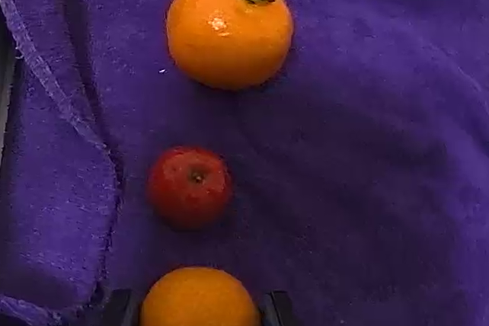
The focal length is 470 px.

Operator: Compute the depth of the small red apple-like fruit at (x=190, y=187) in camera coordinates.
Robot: 13.0 cm.
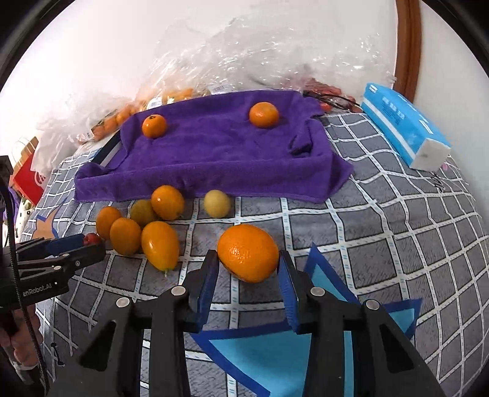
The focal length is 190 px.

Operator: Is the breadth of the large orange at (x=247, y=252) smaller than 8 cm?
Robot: Yes.
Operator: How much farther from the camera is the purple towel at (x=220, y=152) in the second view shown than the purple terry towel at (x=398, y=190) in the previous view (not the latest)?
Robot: 5.2 cm.
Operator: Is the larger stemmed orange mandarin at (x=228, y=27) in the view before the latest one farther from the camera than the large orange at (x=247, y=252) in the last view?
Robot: Yes.
